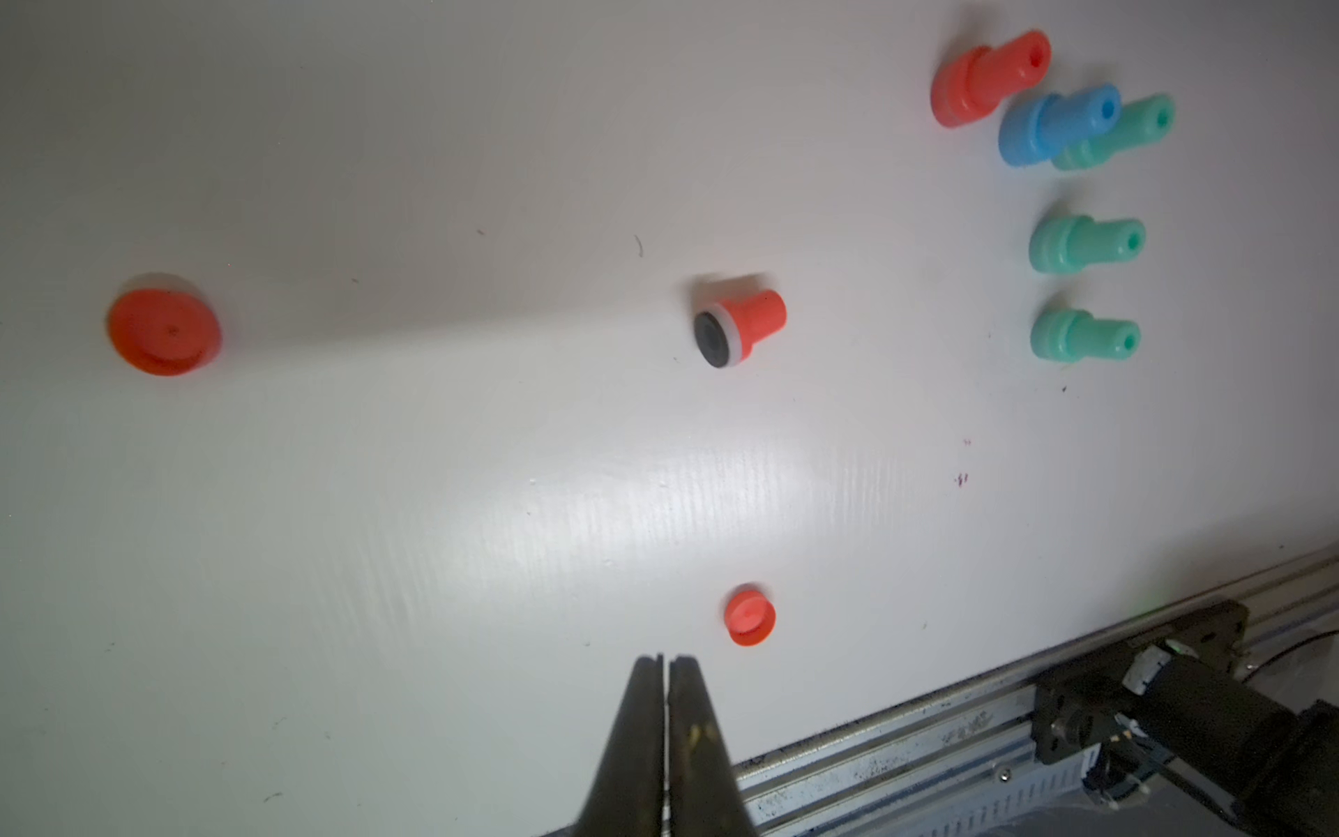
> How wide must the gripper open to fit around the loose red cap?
3 centimeters
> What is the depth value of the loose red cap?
24 centimeters
